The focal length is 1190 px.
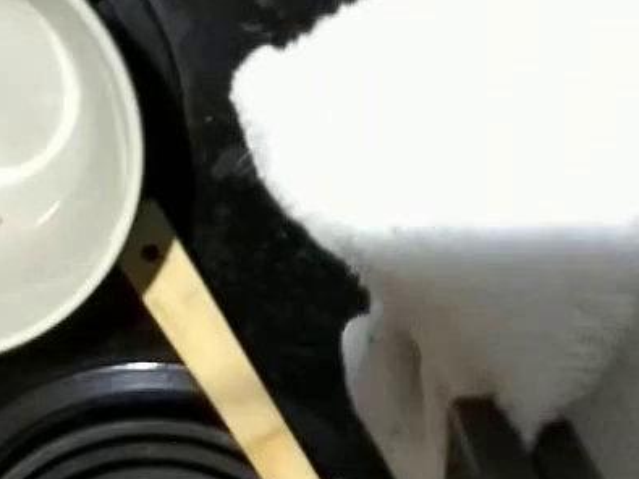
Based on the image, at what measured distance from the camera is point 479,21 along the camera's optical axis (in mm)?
176

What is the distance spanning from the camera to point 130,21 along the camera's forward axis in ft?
1.56

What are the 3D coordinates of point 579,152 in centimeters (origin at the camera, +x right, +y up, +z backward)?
(3.6, 1.2, -16.6)

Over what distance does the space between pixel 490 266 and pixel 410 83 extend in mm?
30

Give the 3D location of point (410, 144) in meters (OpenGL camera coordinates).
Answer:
(0.013, 0.013, -0.170)

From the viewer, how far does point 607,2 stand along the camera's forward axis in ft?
0.57

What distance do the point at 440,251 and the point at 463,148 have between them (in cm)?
1.5

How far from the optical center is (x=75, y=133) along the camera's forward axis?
0.47 meters

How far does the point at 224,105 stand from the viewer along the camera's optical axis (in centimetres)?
48.7

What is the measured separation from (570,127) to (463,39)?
0.068ft

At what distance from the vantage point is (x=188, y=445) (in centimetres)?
51.3

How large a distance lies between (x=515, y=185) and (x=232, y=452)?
36.9 centimetres

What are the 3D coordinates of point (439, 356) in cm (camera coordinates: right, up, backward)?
(1.7, -1.7, -16.9)

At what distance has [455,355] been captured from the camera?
0.550 feet

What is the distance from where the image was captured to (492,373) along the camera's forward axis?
166 mm

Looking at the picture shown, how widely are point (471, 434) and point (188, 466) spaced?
14.84 inches

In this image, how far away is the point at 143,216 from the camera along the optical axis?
1.599ft
